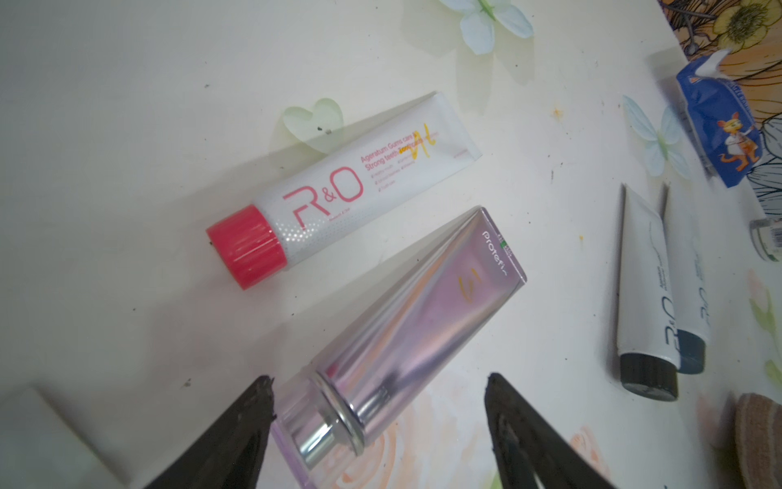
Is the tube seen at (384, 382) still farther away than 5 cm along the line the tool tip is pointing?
Nope
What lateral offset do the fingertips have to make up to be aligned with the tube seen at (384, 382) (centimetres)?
left by 0.1
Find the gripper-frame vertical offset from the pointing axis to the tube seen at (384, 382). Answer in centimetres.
down by 2.1
